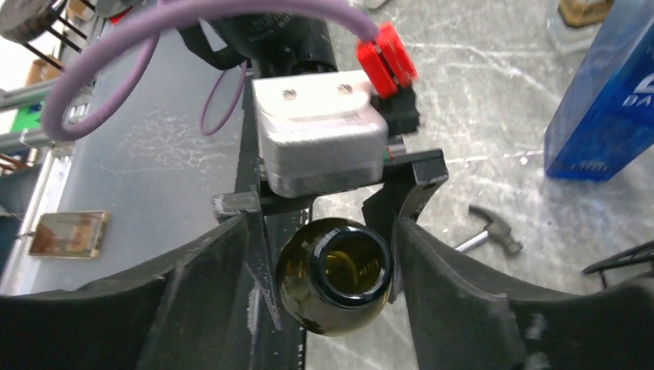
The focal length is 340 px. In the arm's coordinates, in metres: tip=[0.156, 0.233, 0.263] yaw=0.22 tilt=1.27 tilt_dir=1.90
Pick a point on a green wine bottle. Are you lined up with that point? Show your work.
Green wine bottle: at (335, 265)
Going straight down, the gripper lands at: (320, 225)
Error right in the picture ≈ -0.008 m (measured parallel to the ground, though from here the point appears right of the landing spot)
Error up in the picture ≈ -0.010 m
Picture right, in the arm's axes = (cos(yaw), sin(yaw)) = (cos(0.22), sin(0.22)) = (0.976, 0.218)
Picture up, in the arm's axes = (-sin(yaw), cos(yaw)) = (-0.218, 0.976)
Move = error right × picture right + error up × picture up = -0.008 × (0.976, 0.218) + (-0.010) × (-0.218, 0.976) = (-0.006, -0.012) m
Goal = tip + move = (0.156, 0.233) + (-0.006, -0.012) = (0.150, 0.221) m
Distance to move = √((-0.006)² + (-0.012)²) = 0.013 m
Lined up (within 0.02 m)? 0.013 < 0.02, so yes
